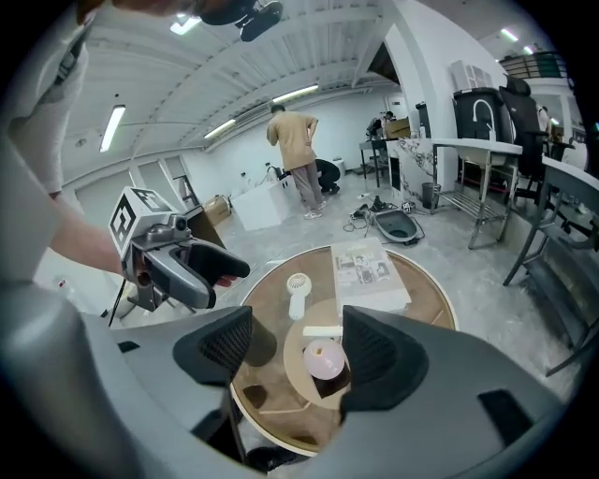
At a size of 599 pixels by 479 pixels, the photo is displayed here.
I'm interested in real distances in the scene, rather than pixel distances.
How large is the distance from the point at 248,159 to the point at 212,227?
4.55 m

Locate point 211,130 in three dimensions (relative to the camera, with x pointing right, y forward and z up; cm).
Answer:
(-271.9, 344.2, 340.7)

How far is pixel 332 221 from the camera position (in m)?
1.79

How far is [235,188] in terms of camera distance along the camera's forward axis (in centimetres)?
558.2

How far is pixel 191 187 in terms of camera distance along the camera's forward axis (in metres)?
4.20

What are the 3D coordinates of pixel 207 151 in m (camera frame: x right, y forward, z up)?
(-3.571, 4.580, 3.460)

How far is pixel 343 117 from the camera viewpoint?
3659mm

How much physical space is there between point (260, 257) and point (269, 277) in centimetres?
106.5

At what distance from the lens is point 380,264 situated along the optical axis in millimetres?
361

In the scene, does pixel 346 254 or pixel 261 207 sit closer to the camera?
pixel 346 254

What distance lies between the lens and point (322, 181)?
2676mm

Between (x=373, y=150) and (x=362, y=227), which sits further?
(x=373, y=150)

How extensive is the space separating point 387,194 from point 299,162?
149.3 cm

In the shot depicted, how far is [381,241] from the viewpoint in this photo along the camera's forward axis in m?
1.15

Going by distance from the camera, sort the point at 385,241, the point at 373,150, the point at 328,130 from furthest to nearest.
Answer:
the point at 328,130 > the point at 373,150 > the point at 385,241

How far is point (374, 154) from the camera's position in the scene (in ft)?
7.04

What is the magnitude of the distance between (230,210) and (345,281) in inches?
185.75
